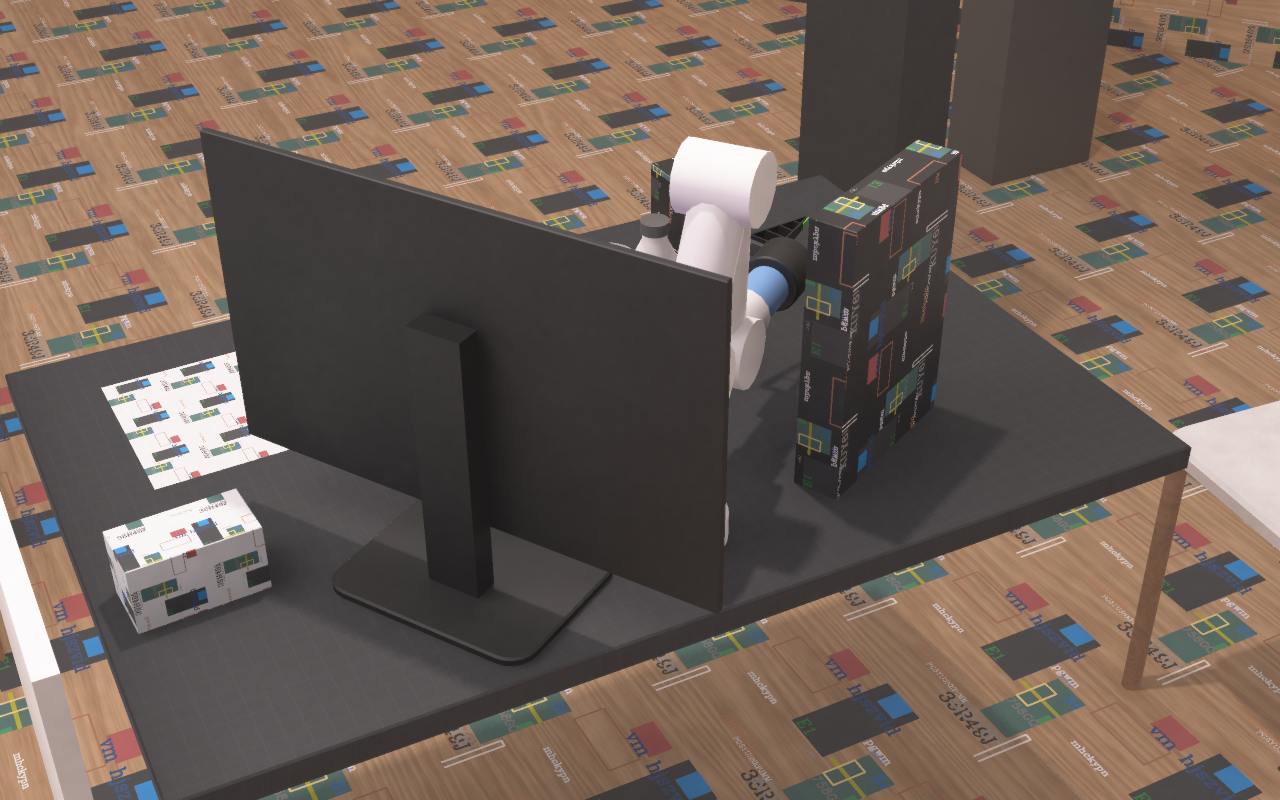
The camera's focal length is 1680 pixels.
| depth to the monitor @ <480, 393> | 1.41 m. |
| z offset the spot at pixel <984, 275> from the spot at pixel <258, 488> | 1.96 m. |
| proximity winner the box @ <187, 560> vs the spot at pixel <1246, 222> | The box @ <187, 560>. |
| lens-to-spot at pixel <817, 377> distance | 1.59 m. |
| farther from lens, the spot at pixel <32, 541> or the spot at pixel <206, 539> | The spot at pixel <32, 541>. |
| the spot at pixel <223, 703> distance to camera | 1.42 m. |
| the spot at pixel <206, 539> distance from the spot at pixel <32, 541> | 1.54 m. |
| line length the box @ <187, 560> to the spot at pixel <817, 377> | 0.60 m. |
